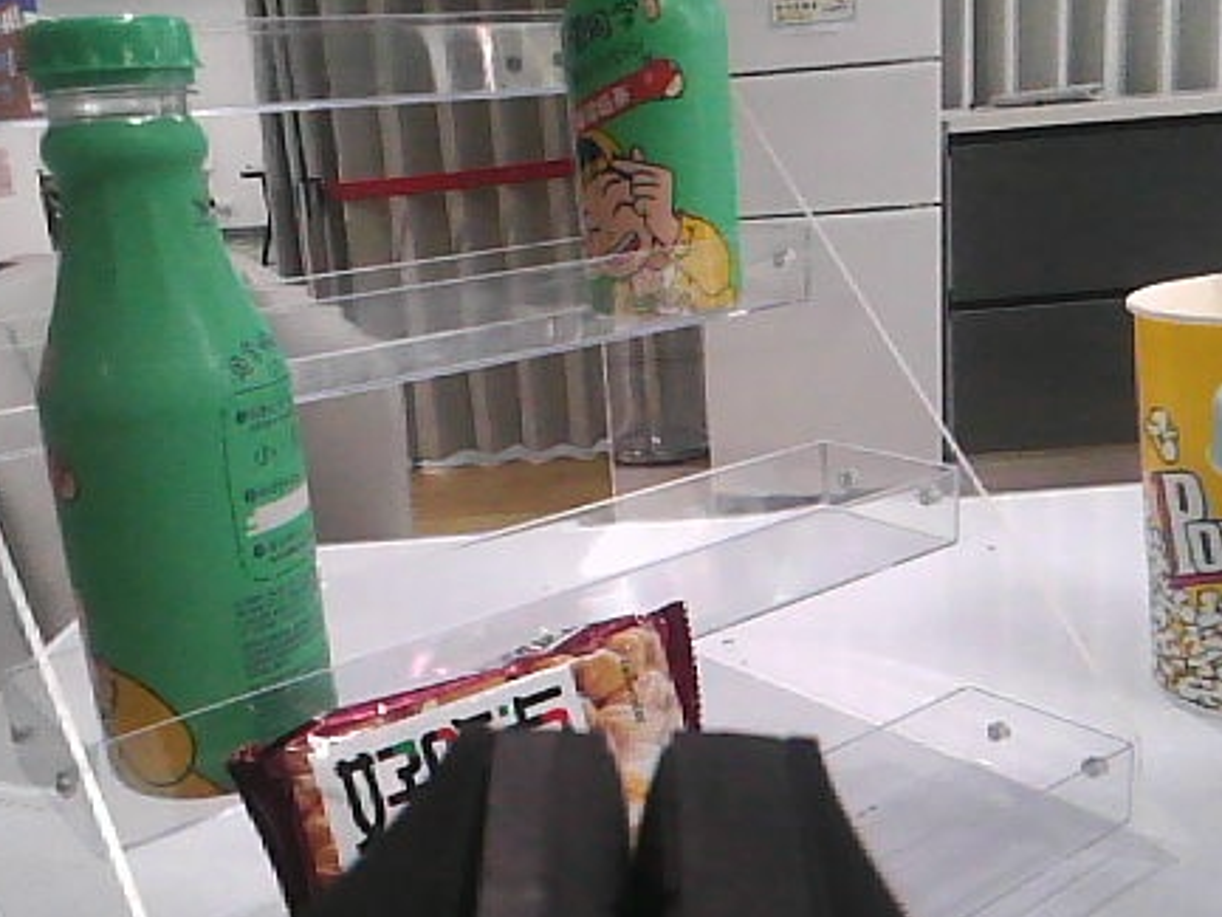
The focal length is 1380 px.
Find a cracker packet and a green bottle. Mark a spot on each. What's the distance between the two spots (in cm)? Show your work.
Cracker packet: pixel (362, 766), depth ≈ 35.5 cm
Green bottle: pixel (173, 441), depth ≈ 35.6 cm
Gap across the image ≈ 9.6 cm
Depth gap = 35.6 - 35.5 = 0.1 cm
Straight-line distance = sqrt(gap across the image^2 + depth gap^2) = sqrt(9.6^2 + 0.1^2) = 9.6 cm
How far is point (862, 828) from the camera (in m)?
0.54
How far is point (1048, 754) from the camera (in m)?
0.58
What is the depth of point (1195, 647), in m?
0.60
